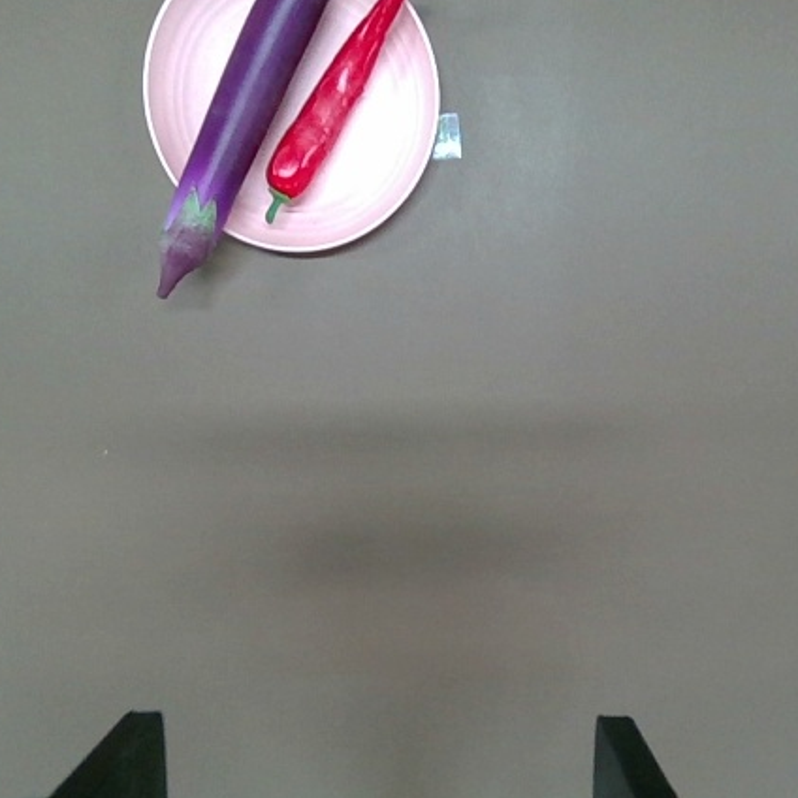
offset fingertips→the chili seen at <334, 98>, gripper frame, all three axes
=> Left: 0.054m, up: 0.271m and forward: 0.346m.
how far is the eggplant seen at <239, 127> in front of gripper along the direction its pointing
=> Around 0.324m.
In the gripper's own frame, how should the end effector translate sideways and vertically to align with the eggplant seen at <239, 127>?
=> Left: 0.112m and up: 0.245m.
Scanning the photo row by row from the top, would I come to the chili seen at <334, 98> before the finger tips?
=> Yes.
